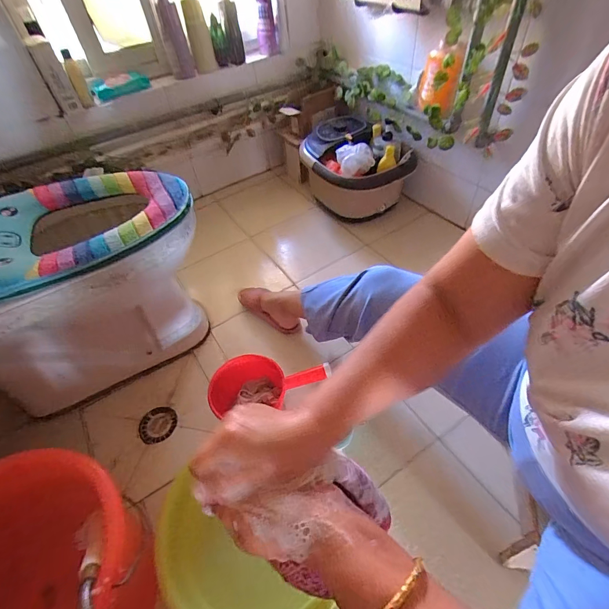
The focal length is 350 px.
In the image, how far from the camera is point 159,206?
72.9 centimetres

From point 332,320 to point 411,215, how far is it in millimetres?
653

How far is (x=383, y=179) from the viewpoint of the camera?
112.0 centimetres

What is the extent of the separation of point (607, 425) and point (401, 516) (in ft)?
1.945

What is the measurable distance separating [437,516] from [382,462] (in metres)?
0.137

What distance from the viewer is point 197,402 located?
0.866 meters

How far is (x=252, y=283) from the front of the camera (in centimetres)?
121.5

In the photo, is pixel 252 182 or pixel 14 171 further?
pixel 252 182

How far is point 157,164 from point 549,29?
1.188 m

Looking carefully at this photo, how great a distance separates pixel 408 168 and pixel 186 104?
0.850 meters

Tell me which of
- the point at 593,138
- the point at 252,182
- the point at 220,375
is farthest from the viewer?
the point at 252,182

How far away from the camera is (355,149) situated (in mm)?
1085

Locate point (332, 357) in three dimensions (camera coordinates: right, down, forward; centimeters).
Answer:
(7.4, 14.0, 93.8)

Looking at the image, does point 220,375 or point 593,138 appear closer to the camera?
point 593,138

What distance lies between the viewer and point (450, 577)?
0.611 metres

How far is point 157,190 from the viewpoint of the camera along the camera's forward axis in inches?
30.56

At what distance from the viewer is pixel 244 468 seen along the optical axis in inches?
10.66

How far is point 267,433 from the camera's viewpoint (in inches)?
11.36

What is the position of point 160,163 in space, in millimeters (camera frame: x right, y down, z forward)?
(-533, -519, 1305)

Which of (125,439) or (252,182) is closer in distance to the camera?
(125,439)

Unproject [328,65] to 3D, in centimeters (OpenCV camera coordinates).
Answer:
(8.6, -85.3, 127.3)

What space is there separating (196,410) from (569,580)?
732 millimetres

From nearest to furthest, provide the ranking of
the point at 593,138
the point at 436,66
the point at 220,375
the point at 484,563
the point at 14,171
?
the point at 593,138
the point at 484,563
the point at 220,375
the point at 436,66
the point at 14,171
